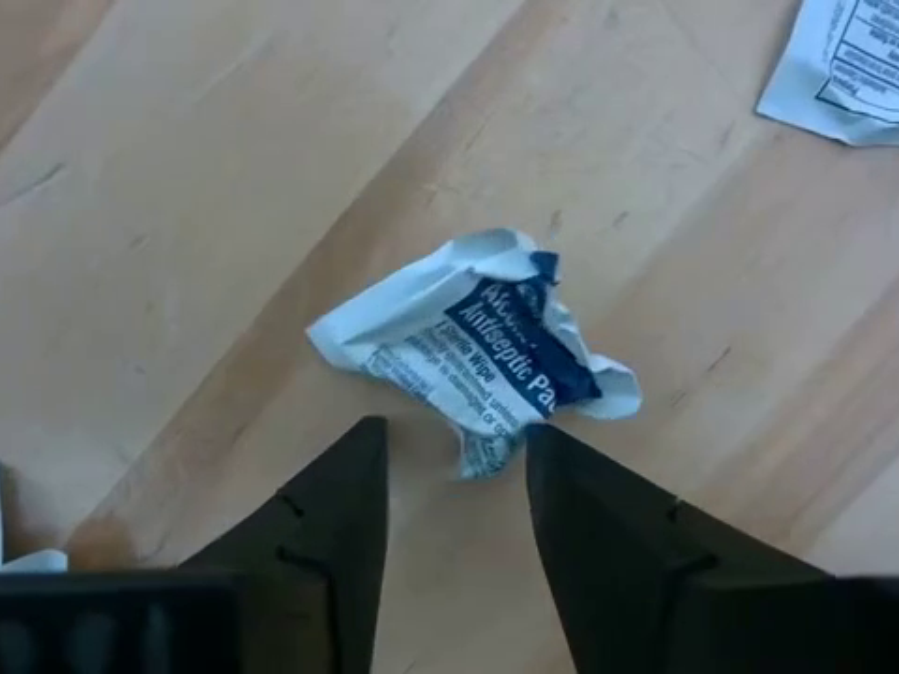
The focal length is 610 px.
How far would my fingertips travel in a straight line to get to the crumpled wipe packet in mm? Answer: 19 mm
